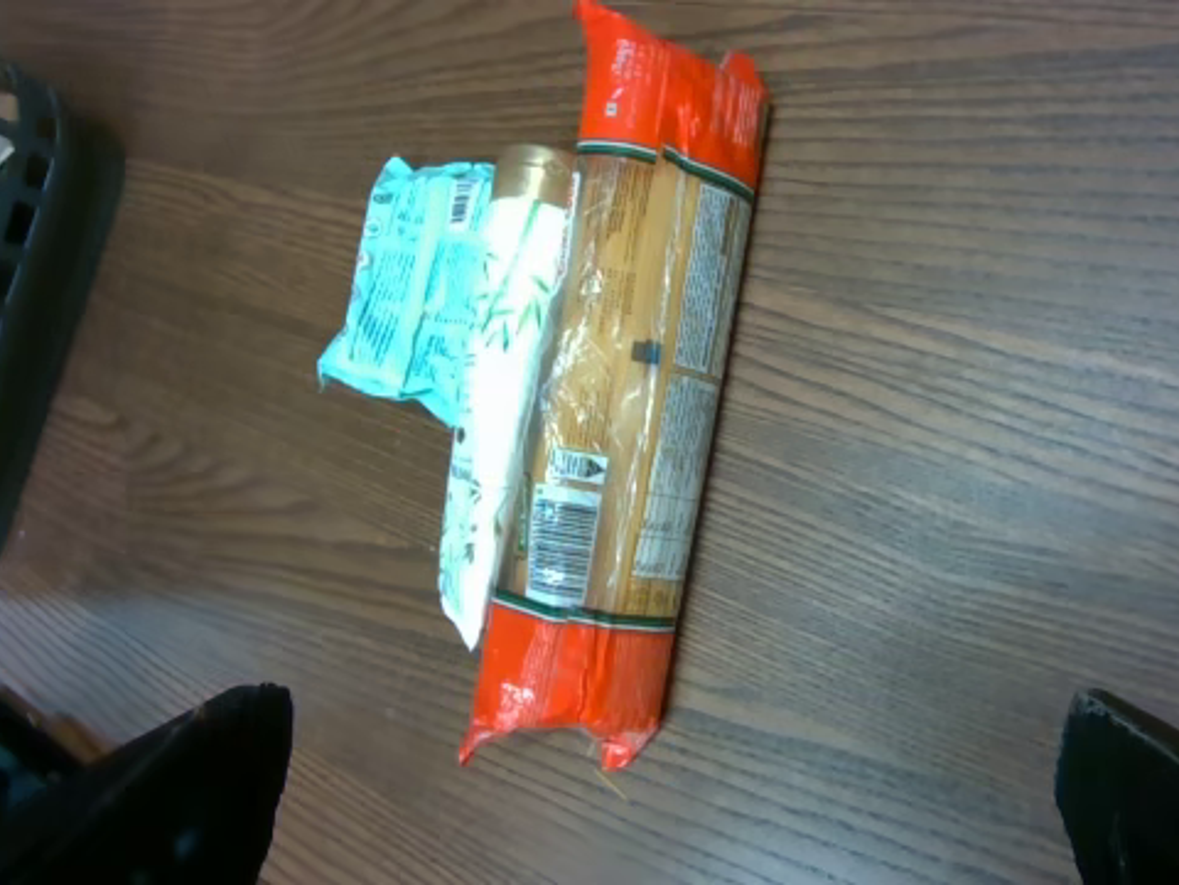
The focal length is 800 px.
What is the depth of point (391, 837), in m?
0.386
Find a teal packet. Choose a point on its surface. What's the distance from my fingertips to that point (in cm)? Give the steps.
Where the fingertips would meet: pixel (666, 732), depth: about 9.5 cm
Teal packet: pixel (399, 345), depth: about 37.8 cm
Forward = object depth - fingertip depth = 37.8 - 9.5 = 28.3 cm
Right of the fingertips: about -12.7 cm
Down from the fingertips: about -7.9 cm
Distance = sqrt(forward^2 + right^2 + down^2) = sqrt(28.3^2 + (-12.7)^2 + (-7.9)^2) = 32.0 cm
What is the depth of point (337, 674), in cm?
41.1
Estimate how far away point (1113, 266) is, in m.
0.288
